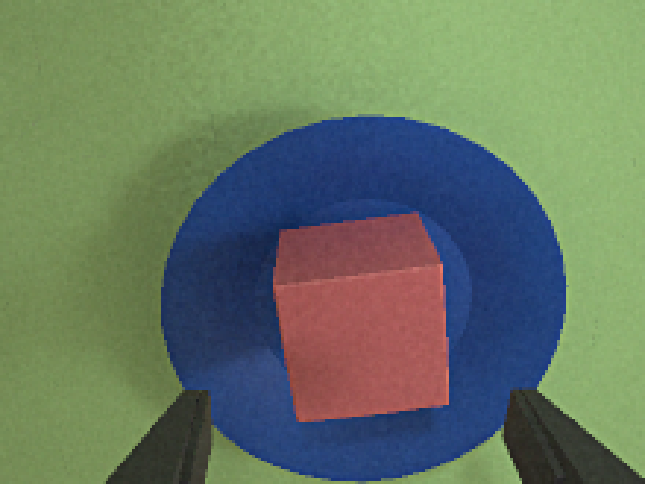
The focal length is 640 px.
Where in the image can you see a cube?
(362, 318)

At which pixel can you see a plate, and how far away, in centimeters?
[347,186], 21.3 centimeters

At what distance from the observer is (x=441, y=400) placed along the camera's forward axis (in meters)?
0.190

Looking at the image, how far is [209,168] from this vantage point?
218 millimetres

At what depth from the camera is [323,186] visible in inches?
8.33

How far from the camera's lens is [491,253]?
220 mm

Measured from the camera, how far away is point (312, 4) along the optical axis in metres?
0.199

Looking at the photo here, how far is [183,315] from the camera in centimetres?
21.8
